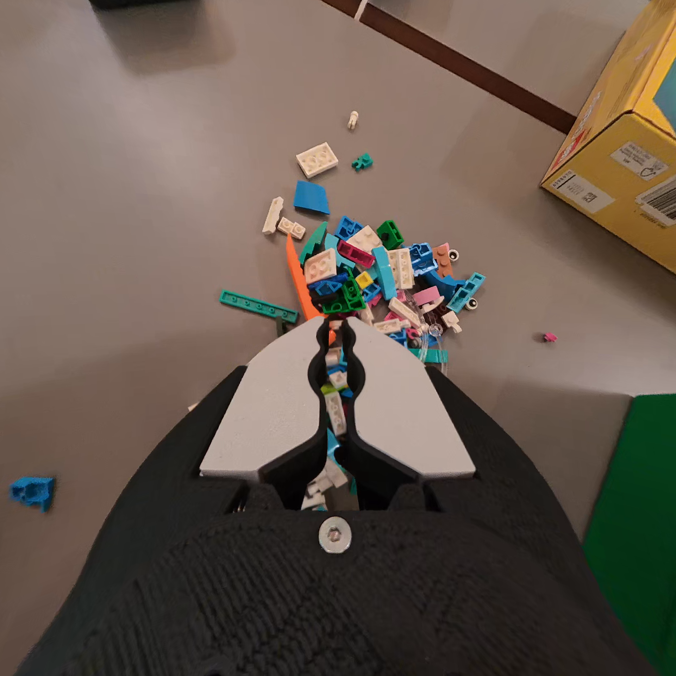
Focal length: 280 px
How far back from the lens is the point at (38,54)?
Answer:
184 mm.
Depth check: is the point at (227,400) in front of the point at (100,134) from the camera's point of view? Answer yes or no.
Answer:
Yes.
What is the depth value of the point at (640,520)?
Answer:
154 mm.
